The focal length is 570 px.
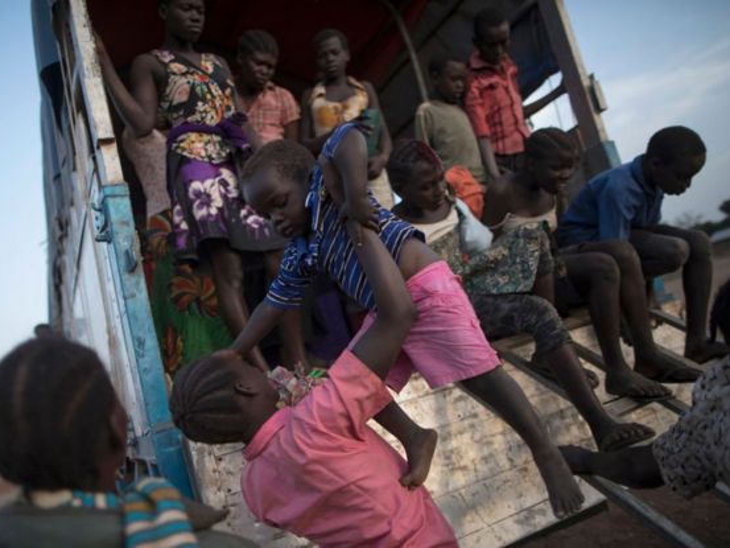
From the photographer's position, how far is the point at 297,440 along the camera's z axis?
1.24m

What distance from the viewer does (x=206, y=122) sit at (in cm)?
296

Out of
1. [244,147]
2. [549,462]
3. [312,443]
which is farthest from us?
[244,147]

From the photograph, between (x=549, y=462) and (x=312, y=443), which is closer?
(x=312, y=443)

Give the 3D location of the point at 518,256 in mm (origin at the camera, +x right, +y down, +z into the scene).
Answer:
(695, -78, 2613)

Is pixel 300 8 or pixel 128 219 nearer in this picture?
pixel 128 219

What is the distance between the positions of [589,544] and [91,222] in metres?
2.72

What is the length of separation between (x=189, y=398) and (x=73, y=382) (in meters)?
0.58

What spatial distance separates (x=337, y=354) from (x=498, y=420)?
3.65 ft

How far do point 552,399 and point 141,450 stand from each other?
1794mm

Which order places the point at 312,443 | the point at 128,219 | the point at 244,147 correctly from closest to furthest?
the point at 312,443, the point at 128,219, the point at 244,147

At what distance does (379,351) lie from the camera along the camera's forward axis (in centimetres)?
135

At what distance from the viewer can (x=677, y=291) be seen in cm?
1803

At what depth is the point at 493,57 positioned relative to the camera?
4266 mm

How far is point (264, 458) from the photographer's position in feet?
4.36

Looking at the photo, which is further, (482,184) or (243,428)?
(482,184)

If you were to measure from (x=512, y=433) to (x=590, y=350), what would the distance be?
77 cm

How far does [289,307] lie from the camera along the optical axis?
2026mm

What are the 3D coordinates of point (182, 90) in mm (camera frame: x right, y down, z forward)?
(-951, -958, 2980)

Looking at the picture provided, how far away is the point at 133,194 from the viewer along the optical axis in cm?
447

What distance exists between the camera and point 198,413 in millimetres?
1361

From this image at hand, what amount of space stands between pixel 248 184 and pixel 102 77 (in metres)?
1.36

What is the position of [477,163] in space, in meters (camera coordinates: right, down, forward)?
(0.81, -0.80, 4.14)
